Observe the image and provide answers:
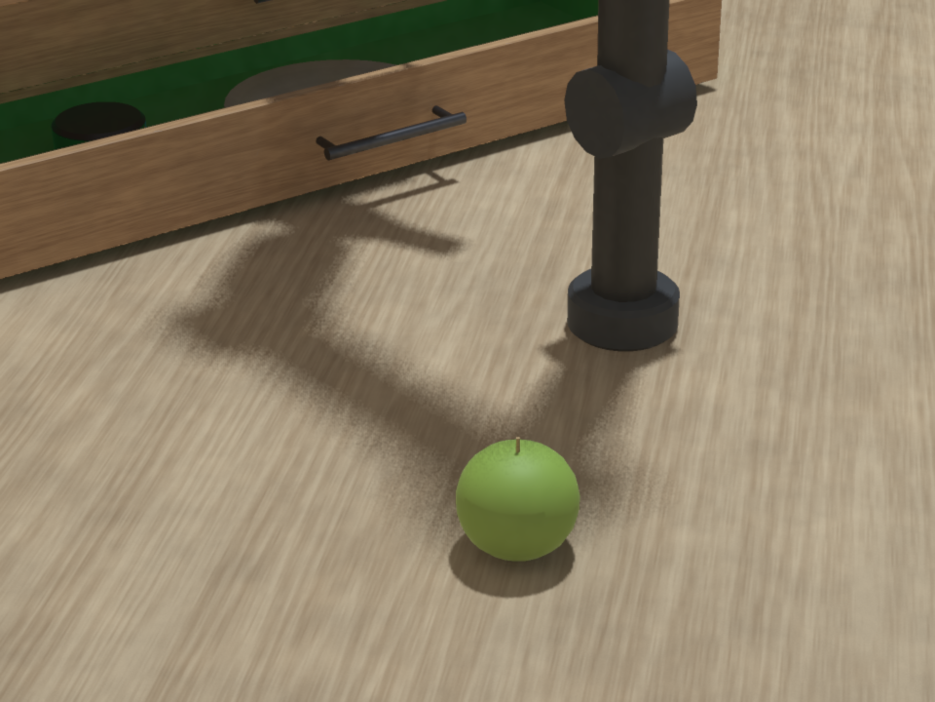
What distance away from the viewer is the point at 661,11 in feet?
4.297

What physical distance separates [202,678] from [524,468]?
233 millimetres

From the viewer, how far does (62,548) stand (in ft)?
3.952

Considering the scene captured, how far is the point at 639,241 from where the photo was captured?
1.391 m

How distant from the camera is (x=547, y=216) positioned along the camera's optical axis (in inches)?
64.03

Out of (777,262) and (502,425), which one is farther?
(777,262)

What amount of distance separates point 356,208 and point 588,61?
0.284 meters

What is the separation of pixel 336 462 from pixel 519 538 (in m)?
0.189

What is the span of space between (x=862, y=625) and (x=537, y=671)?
0.202 meters

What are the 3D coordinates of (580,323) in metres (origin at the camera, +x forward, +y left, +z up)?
(1.422, -0.086, 0.021)

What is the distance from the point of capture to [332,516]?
1.233 m

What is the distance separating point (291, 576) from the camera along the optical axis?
117.6 centimetres

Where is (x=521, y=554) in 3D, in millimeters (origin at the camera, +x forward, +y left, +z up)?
(1161, -34, -126)

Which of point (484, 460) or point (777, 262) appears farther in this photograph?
point (777, 262)

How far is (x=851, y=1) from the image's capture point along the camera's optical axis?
2.106 metres

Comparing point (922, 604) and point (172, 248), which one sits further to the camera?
point (172, 248)

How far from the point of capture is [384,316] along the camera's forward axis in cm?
147.2

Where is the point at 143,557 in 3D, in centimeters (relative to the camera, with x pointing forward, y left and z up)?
(119.5, 20.7, -13.2)

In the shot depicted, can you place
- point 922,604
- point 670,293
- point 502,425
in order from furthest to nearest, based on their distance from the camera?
point 670,293 → point 502,425 → point 922,604

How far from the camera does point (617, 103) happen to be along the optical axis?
131.8 cm

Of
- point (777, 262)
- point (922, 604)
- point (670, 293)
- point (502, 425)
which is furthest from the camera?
point (777, 262)

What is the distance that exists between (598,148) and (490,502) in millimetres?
324

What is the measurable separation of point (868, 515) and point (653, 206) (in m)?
0.294
